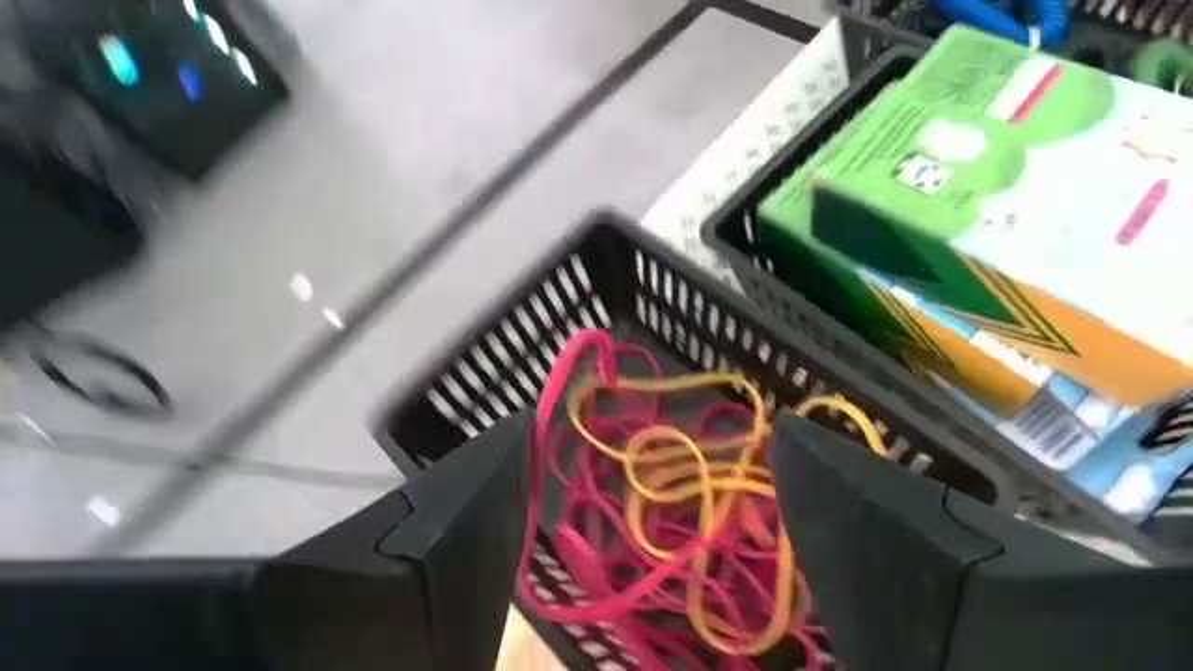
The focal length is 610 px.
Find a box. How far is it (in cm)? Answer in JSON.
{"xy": [1003, 194], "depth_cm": 15.3}
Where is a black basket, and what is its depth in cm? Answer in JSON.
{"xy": [610, 282], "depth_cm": 23.4}
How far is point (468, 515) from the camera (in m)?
0.071
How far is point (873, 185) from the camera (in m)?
0.162
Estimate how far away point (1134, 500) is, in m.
0.156
